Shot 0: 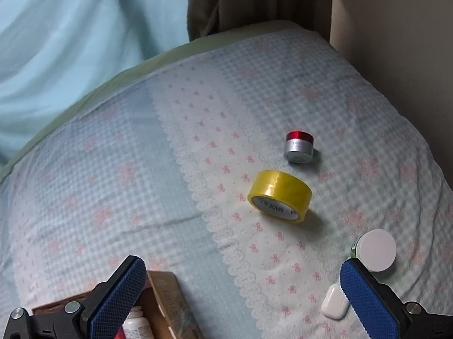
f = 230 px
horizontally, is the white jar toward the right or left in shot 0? Left
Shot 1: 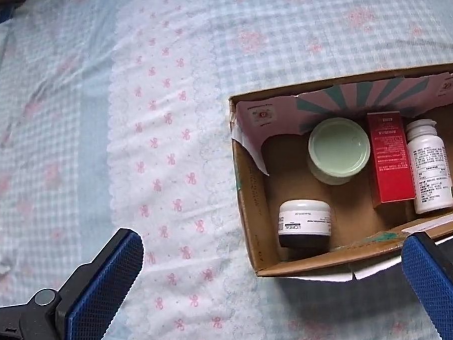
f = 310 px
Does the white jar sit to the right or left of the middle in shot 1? Right
